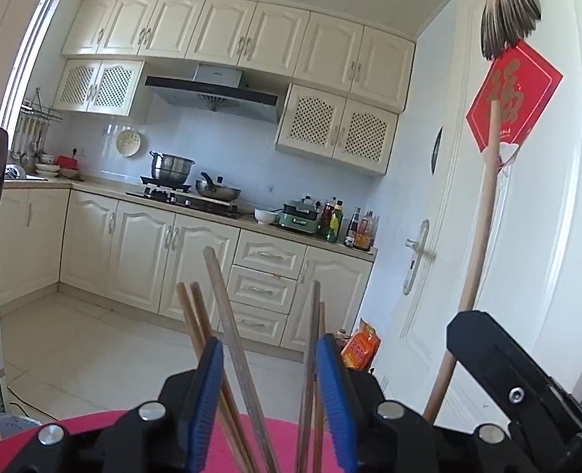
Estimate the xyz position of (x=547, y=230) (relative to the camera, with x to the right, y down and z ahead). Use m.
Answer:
(0.457, -0.020, 0.485)

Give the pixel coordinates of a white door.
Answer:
[571, 222]

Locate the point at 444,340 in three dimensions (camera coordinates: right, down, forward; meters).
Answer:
(0.384, 0.249, 0.766)

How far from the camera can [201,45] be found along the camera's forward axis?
205.0cm

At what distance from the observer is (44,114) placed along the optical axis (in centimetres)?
204.6

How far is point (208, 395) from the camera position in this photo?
0.090m

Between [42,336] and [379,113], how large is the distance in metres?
2.518

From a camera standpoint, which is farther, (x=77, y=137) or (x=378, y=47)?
(x=77, y=137)

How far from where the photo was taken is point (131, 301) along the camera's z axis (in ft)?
6.839

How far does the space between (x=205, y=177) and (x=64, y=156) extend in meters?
1.338

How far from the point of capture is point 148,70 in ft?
7.234

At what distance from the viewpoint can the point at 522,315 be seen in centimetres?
50.1

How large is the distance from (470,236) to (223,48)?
6.601 feet

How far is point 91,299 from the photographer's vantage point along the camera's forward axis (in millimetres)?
2087

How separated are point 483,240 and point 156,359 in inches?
74.18

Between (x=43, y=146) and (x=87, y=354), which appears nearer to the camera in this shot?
(x=87, y=354)

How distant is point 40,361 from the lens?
4.089ft

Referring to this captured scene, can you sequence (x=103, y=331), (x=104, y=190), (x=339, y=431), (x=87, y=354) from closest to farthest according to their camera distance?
(x=339, y=431) < (x=87, y=354) < (x=103, y=331) < (x=104, y=190)
